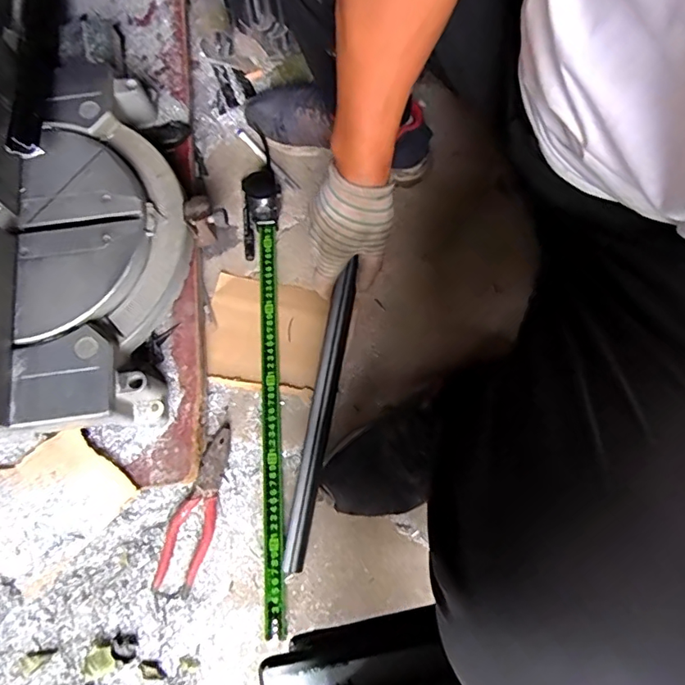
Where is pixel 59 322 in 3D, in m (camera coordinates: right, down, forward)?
(-0.320, -0.023, 0.573)

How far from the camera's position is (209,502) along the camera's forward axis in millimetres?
613

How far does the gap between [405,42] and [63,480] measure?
0.581m

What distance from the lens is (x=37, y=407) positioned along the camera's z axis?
1.806 feet

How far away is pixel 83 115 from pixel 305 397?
0.462m

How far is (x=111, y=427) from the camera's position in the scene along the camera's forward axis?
2.013 ft

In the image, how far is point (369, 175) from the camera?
1.552 ft

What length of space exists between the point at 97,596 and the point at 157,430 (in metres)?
0.199

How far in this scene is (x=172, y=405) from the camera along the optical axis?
624 mm

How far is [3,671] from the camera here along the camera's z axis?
569 millimetres

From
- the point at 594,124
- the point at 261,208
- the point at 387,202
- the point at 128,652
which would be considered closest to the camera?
the point at 594,124

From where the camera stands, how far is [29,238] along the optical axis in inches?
24.07

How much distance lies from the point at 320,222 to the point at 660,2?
33.4 centimetres

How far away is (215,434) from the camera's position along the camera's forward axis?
0.640 m

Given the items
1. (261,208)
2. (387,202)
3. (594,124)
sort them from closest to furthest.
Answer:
(594,124)
(387,202)
(261,208)

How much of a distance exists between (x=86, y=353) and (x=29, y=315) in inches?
3.19

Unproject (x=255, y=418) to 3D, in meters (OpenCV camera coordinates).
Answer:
(-0.112, 0.097, 0.652)

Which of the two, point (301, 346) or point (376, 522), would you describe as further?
point (301, 346)

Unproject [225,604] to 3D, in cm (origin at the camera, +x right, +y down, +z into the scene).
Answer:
(-13.6, 30.5, 59.1)

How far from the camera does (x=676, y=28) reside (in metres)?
0.222

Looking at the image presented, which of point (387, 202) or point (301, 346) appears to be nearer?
point (387, 202)

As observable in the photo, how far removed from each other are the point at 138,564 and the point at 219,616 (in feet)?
0.372

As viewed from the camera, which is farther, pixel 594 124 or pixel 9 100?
pixel 9 100
